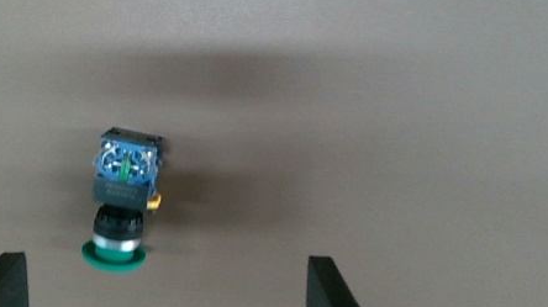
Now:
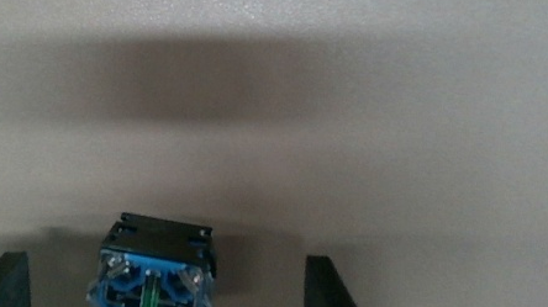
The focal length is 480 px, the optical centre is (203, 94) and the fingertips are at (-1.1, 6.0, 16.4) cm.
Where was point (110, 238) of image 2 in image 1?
[105, 134]
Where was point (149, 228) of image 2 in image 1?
[127, 133]
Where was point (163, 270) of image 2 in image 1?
[133, 149]
